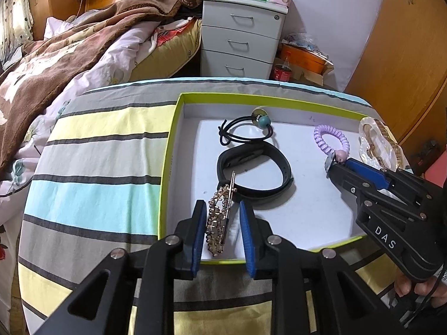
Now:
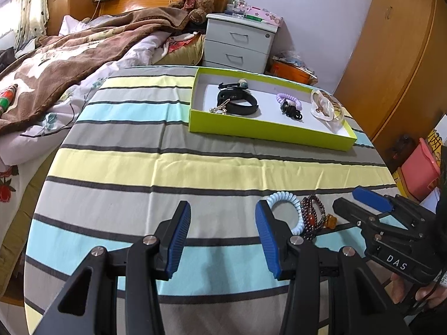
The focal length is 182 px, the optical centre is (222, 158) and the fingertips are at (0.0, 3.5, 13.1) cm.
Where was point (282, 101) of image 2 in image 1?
[325, 146]
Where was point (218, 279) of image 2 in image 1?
out of view
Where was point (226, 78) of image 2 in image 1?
[231, 107]
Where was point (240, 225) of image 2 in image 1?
out of view
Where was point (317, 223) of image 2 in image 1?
out of view
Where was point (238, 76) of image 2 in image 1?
[251, 102]
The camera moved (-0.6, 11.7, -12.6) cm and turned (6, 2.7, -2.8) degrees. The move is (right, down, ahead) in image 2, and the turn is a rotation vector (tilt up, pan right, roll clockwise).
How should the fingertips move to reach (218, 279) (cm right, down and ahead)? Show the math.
Same point in image 1: out of view, so can't triangulate
Estimated depth ~ 12.5 cm
Right of the camera ~ -0.3 cm
Down from the camera ~ 9.9 cm
Offset = (right, down, depth) - fingertips = (-0.3, 9.9, 12.5) - (0.0, 3.5, 13.1) = (-0.3, 6.4, -0.6) cm
Between the fingers? no
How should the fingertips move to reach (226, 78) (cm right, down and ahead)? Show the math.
Same point in image 1: (231, 107)
Lens distortion: too large to triangulate
Estimated depth ~ 32.0 cm
Right of the camera ~ 0.8 cm
Down from the camera ~ -15.1 cm
Offset = (right, down, depth) - fingertips = (0.8, -15.1, 32.0) - (0.0, 3.5, 13.1) = (0.8, -18.6, 18.9) cm
Between the fingers? no
